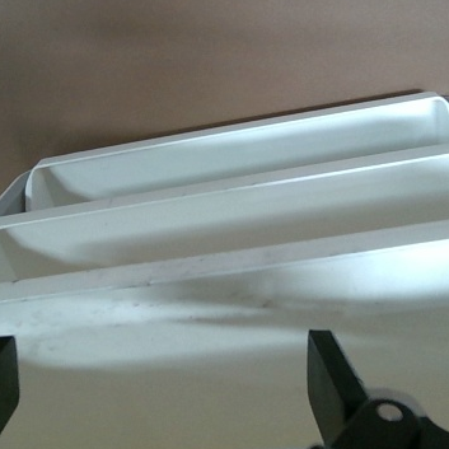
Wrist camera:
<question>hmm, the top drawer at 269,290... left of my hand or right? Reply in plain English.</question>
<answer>I'm going with right.</answer>
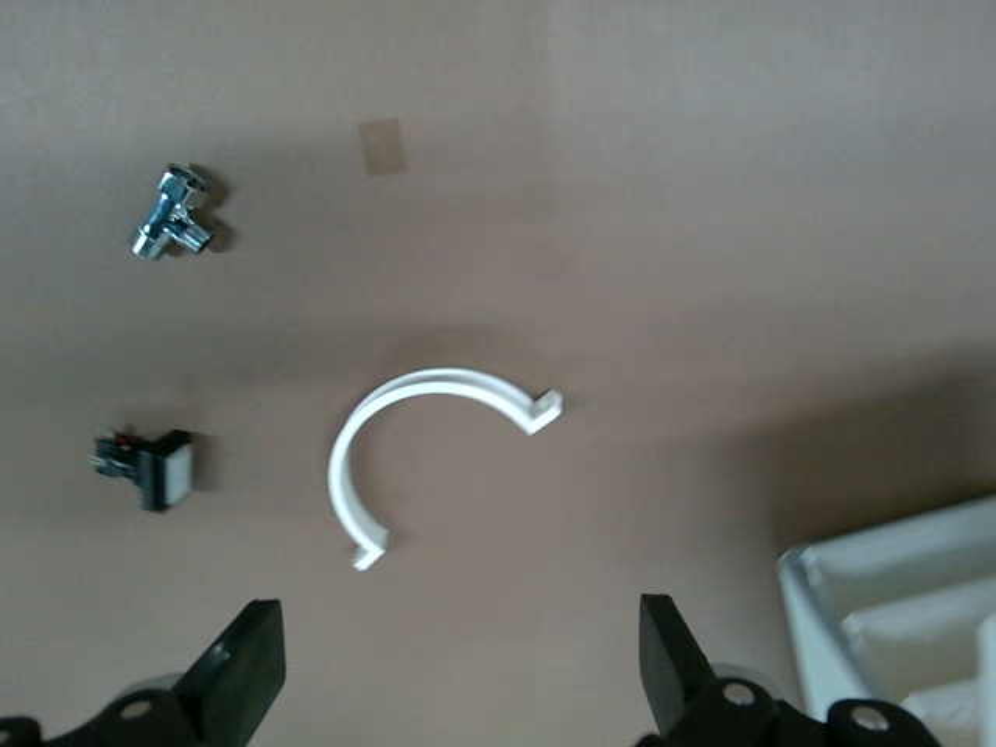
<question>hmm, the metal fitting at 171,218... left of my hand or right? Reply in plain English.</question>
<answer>I'm going with left.</answer>
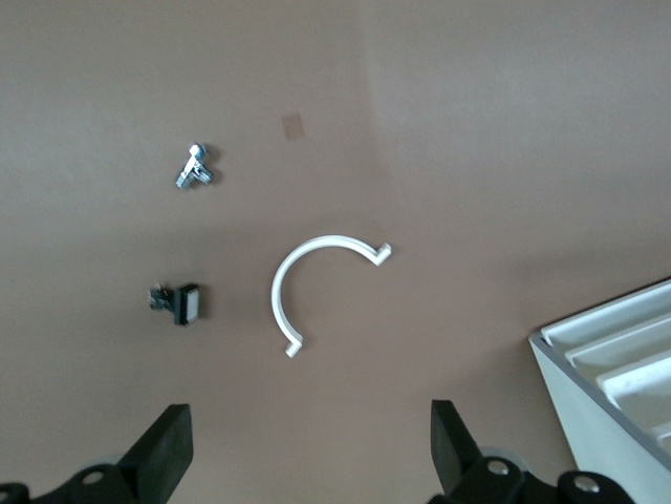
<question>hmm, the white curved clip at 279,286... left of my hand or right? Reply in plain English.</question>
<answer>I'm going with left.</answer>
